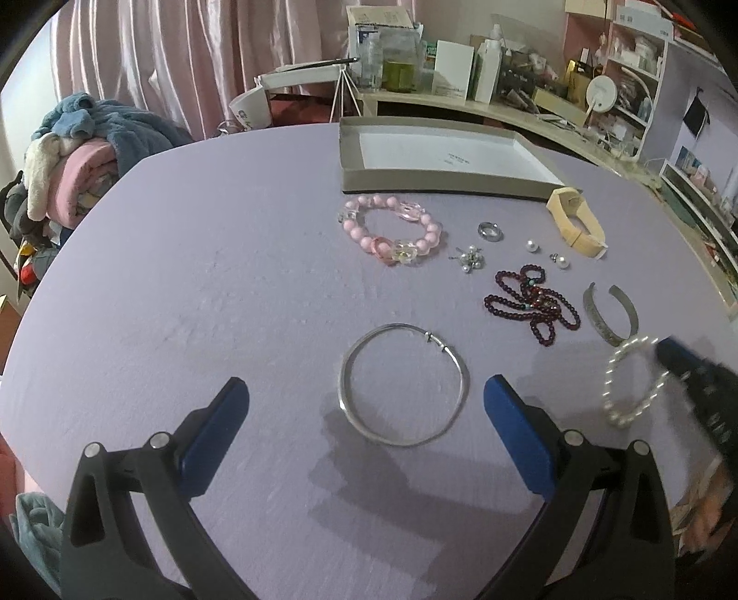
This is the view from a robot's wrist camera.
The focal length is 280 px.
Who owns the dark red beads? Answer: I can't tell from the photo who owns them.
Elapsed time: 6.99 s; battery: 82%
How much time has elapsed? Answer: 6.99 s
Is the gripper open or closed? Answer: The gripper is open.
how much farther is the point at <597, 291> compared to the point at <430, 424>
(Unit: inches) Answer in a sentence. Answer: It's 2.3 in deeper.
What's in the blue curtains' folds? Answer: The curtains are pink, not blue.
how much behind the silver cuff near <609, 314> is the shallow grey tray near <438, 185>
(Unit: inches) Answer in a sentence. Answer: The gap is 3.1 in.
